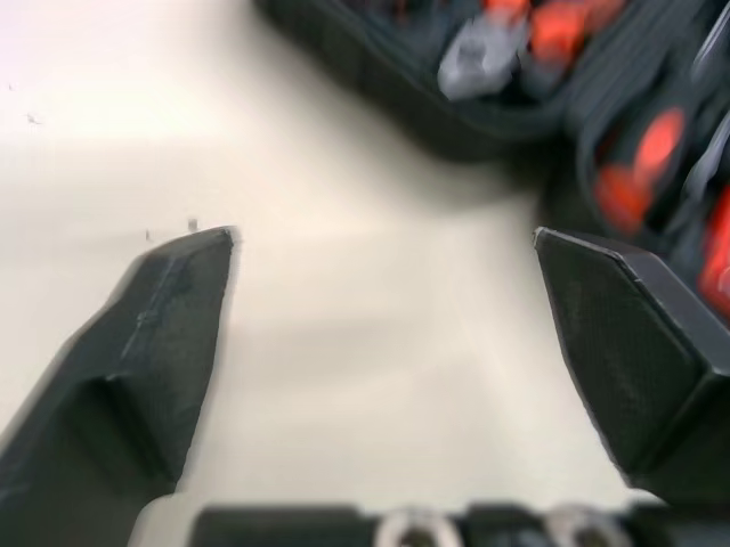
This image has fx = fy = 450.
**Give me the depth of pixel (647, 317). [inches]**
Approximately 2.5 in.

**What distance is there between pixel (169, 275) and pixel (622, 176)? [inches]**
Straight line: 6.4 in.

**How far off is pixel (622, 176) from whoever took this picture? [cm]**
I'd say 16.4 cm.

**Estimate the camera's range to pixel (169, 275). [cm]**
Depth: 6.7 cm.

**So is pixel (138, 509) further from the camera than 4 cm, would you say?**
Yes

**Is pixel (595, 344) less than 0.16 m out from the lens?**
Yes

